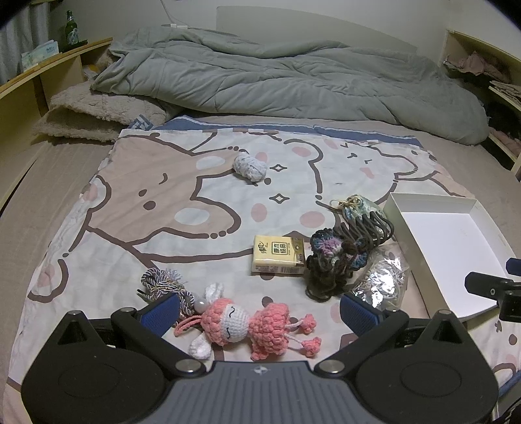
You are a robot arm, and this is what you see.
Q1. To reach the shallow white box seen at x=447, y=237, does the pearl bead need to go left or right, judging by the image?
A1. Right.

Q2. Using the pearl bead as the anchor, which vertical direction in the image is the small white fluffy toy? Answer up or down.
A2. Up.

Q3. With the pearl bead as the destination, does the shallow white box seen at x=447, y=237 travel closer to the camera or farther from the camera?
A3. Closer.

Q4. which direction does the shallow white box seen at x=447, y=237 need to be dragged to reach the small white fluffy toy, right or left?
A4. Left.

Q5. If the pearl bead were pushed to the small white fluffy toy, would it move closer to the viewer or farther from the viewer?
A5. Farther.

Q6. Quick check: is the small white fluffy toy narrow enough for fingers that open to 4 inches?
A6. Yes.

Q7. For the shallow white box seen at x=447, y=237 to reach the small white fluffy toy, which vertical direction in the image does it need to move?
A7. Up.

